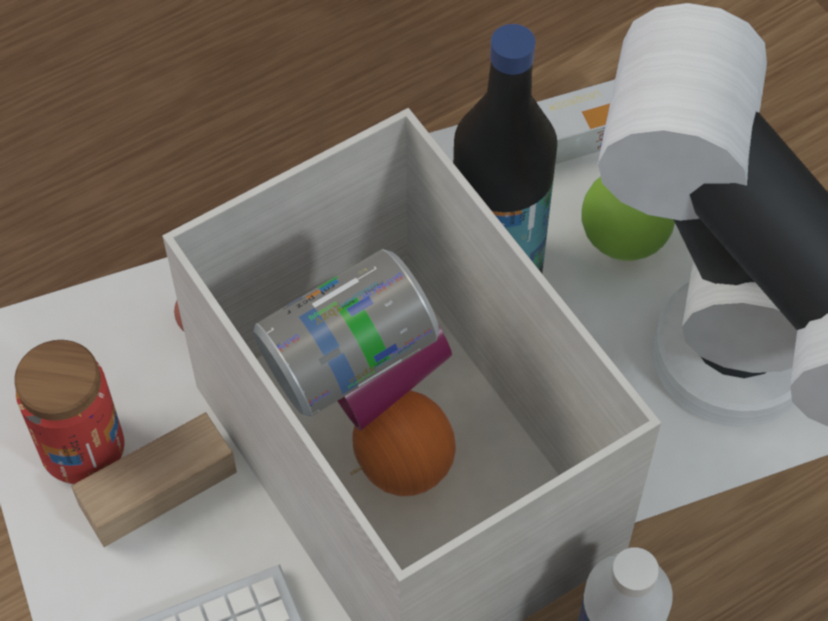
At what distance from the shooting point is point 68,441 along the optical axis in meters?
1.292

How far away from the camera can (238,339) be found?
1174mm

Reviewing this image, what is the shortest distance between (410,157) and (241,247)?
14.1cm

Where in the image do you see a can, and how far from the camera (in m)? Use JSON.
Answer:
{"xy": [347, 332], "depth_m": 1.190}

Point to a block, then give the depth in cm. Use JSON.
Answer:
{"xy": [154, 479], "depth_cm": 132.5}

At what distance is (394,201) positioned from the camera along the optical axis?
135.0 centimetres

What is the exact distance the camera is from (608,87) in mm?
1510

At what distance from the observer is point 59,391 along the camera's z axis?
4.154 ft

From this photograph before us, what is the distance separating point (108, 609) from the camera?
1.311 m

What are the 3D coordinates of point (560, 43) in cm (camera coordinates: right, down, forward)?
(19.8, -36.1, 240.3)

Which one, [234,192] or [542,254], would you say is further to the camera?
[234,192]

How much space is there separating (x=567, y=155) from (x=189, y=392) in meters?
0.380

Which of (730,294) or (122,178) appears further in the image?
(122,178)

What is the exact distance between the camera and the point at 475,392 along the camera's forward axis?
1399mm

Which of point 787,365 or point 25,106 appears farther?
point 25,106

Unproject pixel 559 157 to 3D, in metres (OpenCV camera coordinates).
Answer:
(0.123, -0.130, 1.506)

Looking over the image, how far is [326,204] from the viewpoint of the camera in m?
1.297

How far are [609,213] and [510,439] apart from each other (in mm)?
198

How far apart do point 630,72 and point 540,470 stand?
353 mm
